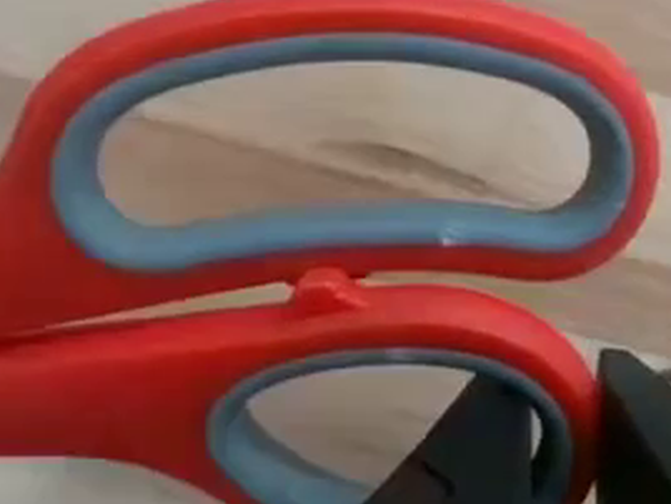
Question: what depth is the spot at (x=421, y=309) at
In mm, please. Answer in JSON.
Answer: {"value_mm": 90}

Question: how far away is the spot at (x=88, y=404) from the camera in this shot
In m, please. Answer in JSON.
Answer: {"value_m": 0.104}

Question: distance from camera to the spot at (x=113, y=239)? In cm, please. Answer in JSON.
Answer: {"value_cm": 9.7}

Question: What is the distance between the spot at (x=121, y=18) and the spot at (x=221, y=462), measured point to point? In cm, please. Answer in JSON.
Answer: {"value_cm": 7.8}

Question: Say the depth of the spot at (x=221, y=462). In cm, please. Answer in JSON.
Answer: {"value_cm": 10.6}

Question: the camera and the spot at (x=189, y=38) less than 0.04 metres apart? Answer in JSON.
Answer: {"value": false}

